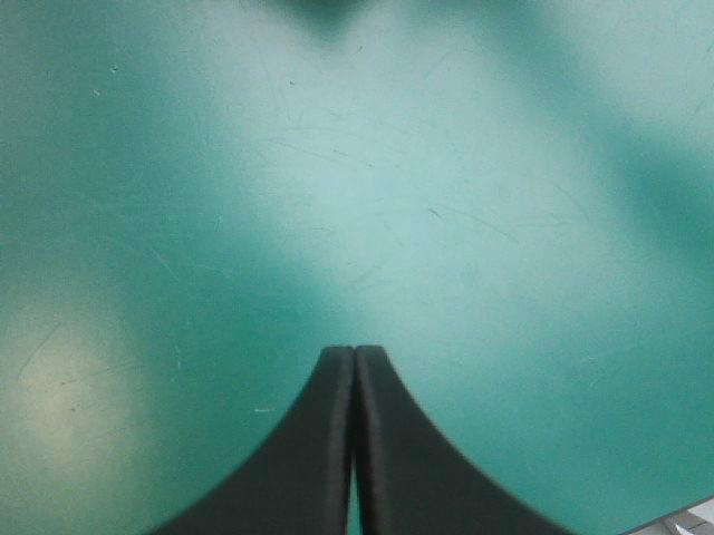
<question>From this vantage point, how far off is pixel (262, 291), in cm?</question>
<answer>28.2 centimeters</answer>
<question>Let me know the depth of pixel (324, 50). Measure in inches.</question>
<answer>11.4 inches</answer>
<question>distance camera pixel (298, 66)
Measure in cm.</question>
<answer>28.7 centimeters</answer>
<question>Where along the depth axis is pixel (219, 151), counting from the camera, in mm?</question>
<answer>282 millimeters</answer>
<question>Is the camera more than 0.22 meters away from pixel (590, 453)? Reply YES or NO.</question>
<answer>YES</answer>
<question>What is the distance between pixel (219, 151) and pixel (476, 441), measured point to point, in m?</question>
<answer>0.202 meters</answer>
